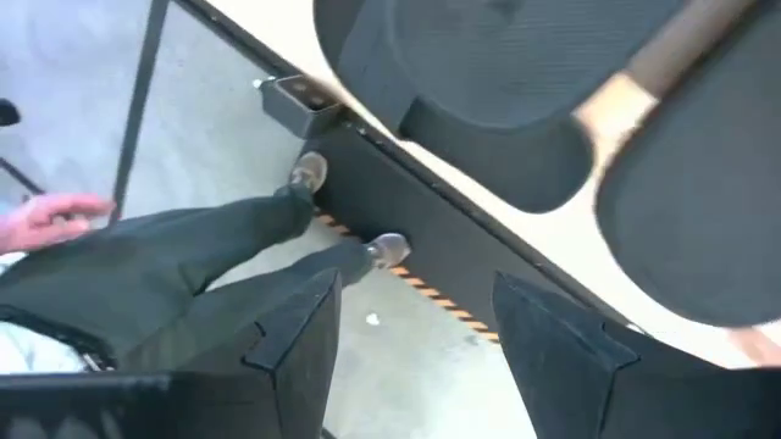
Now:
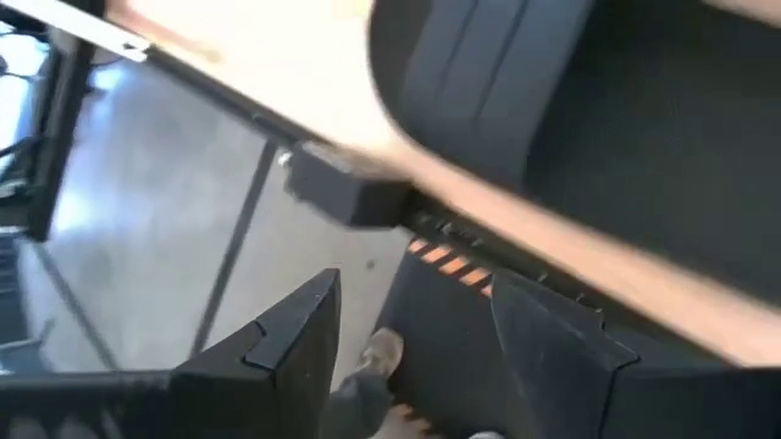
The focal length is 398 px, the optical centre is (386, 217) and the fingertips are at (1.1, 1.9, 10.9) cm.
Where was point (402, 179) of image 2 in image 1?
[337, 105]
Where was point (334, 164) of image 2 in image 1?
[298, 103]
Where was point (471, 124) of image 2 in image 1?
[376, 99]
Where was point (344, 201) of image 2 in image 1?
[301, 125]
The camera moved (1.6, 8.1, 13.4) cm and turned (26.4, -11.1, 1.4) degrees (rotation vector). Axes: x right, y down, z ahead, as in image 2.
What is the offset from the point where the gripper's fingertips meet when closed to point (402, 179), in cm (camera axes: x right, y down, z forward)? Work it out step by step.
Match in image 1: (337, 105)
Lens distortion: small
Corrected for the turn = (337, 105) rotated by (-26.4, 11.1, -1.4) degrees = (416, 293)
Shift in y = 293 - 179 = 114 px
Pixels from centre = 293 - 217 = 76 px
Depth = (focal length × move down - pixels from centre × move ahead) / shift = (398 × 8.1 - 76 × 13.4) / 114 = (3223.8 - 1018.4) / 114 = 2205.4 / 114 = 19.3 cm
Right of the camera = (x - centre x) × depth / focal length = (402 - 386) × 19.3 / 398 = 0.8 cm
Down from the camera = (y - centre y) × depth / focal length = (179 - 217) × 19.3 / 398 = -1.8 cm
From the fingertips = (right, down, depth) - fingertips = (0.8, -1.8, 19.3) - (1.1, 1.9, 10.9) = (-0.3, -3.7, 8.4) cm
If I closed now, would that point be between the fingertips? no
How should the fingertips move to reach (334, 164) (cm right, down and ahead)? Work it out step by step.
Match in image 1: (298, 103)
Lens distortion: small
Corrected for the turn = (298, 103) rotated by (-26.4, 11.1, -1.4) degrees = (378, 292)
Shift in y = 292 - 164 = 128 px
Pixels from centre = 292 - 217 = 75 px
Depth = (focal length × move down - pixels from centre × move ahead) / shift = (398 × 8.1 - 75 × 13.4) / 128 = (3223.8 - 1005) / 128 = 2218.8 / 128 = 17.3 cm
Right of the camera = (x - centre x) × depth / focal length = (334 - 386) × 17.3 / 398 = -2.3 cm
Down from the camera = (y - centre y) × depth / focal length = (164 - 217) × 17.3 / 398 = -2.3 cm
From the fingertips = (right, down, depth) - fingertips = (-2.3, -2.3, 17.3) - (1.1, 1.9, 10.9) = (-3.4, -4.2, 6.4) cm
If I closed now, would that point be between the fingertips? no
